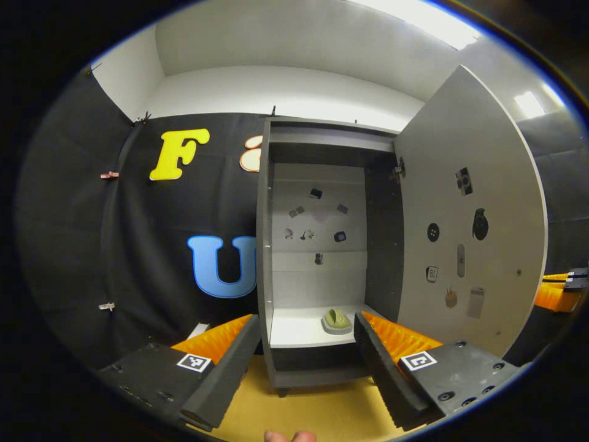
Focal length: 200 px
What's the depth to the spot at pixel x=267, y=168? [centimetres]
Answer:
approx. 44.4 centimetres
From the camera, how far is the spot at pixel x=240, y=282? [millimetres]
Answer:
approx. 805 millimetres
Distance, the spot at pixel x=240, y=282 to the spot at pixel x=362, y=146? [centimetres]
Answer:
approx. 76.1 centimetres
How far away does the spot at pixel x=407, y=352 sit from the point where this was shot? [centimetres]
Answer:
approx. 7.4 centimetres
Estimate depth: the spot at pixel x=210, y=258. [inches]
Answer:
approx. 31.0 inches
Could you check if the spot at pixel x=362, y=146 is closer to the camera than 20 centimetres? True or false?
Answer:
false
